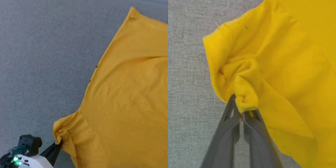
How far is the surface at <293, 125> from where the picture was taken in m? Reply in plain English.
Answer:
The range from the camera to the surface at <293, 125> is 0.113m.
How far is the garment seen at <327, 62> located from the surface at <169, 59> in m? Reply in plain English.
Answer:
From the garment seen at <327, 62> to the surface at <169, 59> it is 0.125m.
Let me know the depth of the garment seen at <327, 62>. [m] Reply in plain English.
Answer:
The estimated depth of the garment seen at <327, 62> from the camera is 0.127m.
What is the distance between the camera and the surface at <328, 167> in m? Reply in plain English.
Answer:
The surface at <328, 167> has a depth from the camera of 0.127m.
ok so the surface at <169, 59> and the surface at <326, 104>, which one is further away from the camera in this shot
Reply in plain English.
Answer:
Depth comparison of the surface at <169, 59> and the surface at <326, 104>: the farther is the surface at <326, 104>.
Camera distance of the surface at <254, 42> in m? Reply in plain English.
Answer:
Measured from the camera, the surface at <254, 42> is 0.110m away.
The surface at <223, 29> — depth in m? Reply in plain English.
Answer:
From the viewpoint of this photo, the surface at <223, 29> is 0.098m away.
